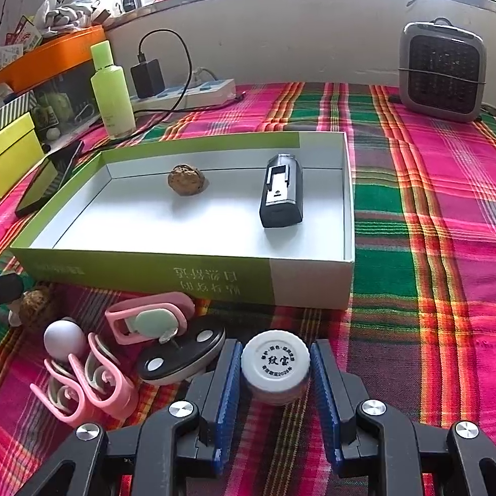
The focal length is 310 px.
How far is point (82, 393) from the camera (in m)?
0.12
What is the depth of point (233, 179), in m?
0.25
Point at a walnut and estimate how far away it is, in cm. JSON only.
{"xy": [188, 178], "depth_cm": 22.9}
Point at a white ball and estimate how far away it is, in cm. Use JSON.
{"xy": [64, 337], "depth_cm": 13.8}
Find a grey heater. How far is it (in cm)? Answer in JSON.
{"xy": [443, 73], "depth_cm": 28.9}
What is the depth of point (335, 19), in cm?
43.8
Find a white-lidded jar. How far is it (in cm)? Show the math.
Location: (275, 362)
Edge pixels: (271, 404), (278, 330)
Size in pixels = sqrt((278 - 271)**2 + (404 - 330)**2) = 74 px
Real size ~ 2.9 cm
Distance from the camera = focal length * real size / size in pixels = 310 * 2.9 / 74 = 12.1 cm
